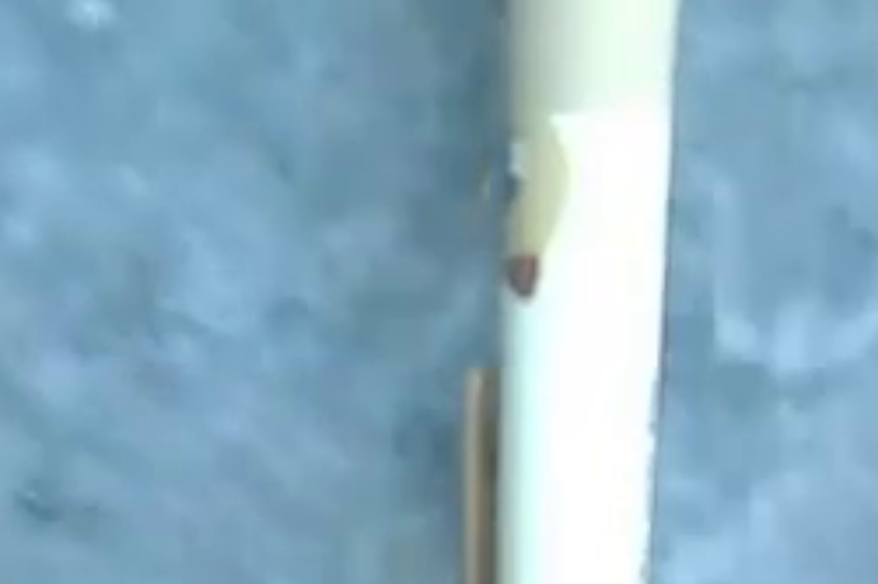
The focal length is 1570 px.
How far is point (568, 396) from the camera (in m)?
0.110
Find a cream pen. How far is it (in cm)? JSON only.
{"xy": [596, 229], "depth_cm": 10.6}
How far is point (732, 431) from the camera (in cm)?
12.9
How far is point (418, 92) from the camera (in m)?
0.119
